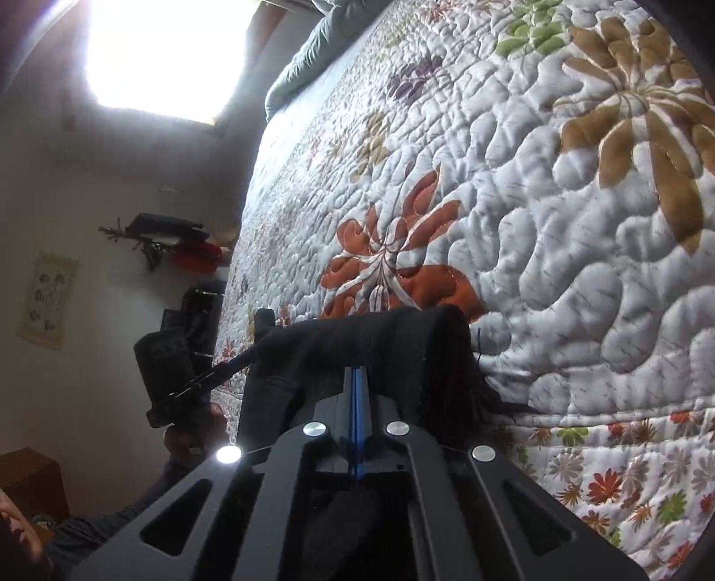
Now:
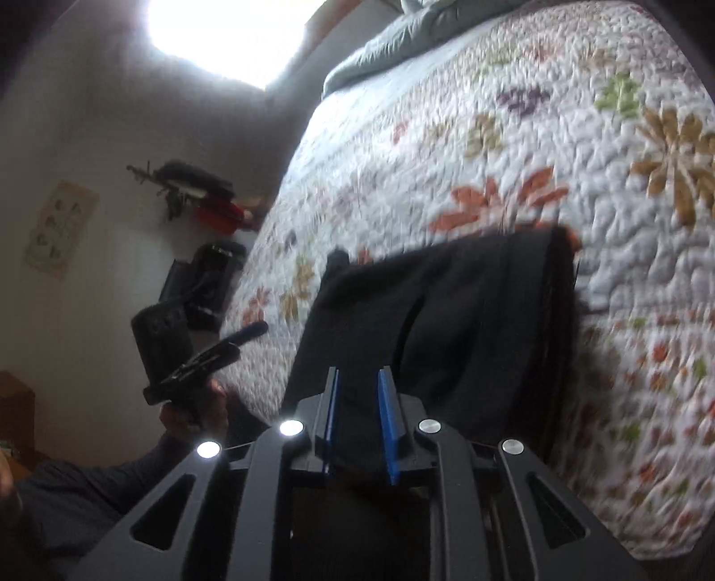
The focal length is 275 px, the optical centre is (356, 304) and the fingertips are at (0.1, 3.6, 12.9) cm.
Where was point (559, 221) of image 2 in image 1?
[448, 264]
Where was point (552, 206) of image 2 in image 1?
[438, 239]
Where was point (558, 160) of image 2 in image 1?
[446, 157]
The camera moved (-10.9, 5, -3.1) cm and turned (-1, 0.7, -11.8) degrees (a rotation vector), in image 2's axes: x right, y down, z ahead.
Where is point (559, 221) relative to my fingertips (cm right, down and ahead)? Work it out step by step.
Same point in image 1: (448, 264)
Lens distortion: too large to triangulate
Depth by eye ≈ 15.9 cm
Right of the camera ≈ 15.4 cm
Down from the camera ≈ -6.2 cm
From the fingertips = (right, down, depth) - fingertips = (15.4, -6.2, 15.9) - (0.1, 3.6, 12.9) = (15.3, -9.8, 3.0) cm
Is that point where the fingertips would close? no
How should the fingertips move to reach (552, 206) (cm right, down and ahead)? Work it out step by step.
Same point in image 1: (438, 239)
Lens distortion: too large to triangulate
Depth by eye ≈ 16.7 cm
Right of the camera ≈ 15.5 cm
Down from the camera ≈ -7.8 cm
From the fingertips = (right, down, depth) - fingertips = (15.5, -7.8, 16.7) - (0.1, 3.6, 12.9) = (15.4, -11.4, 3.8) cm
Is that point where the fingertips would close? no
